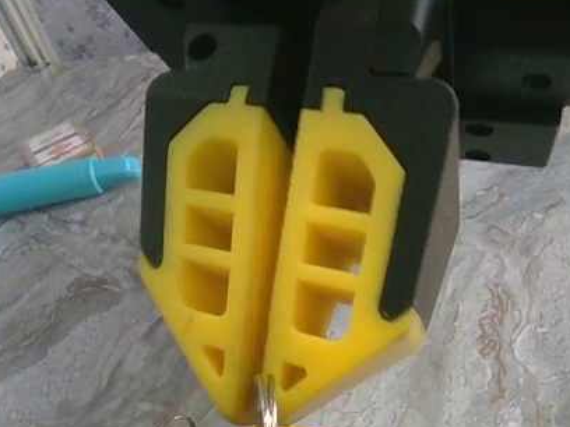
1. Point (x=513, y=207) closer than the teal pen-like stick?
Yep
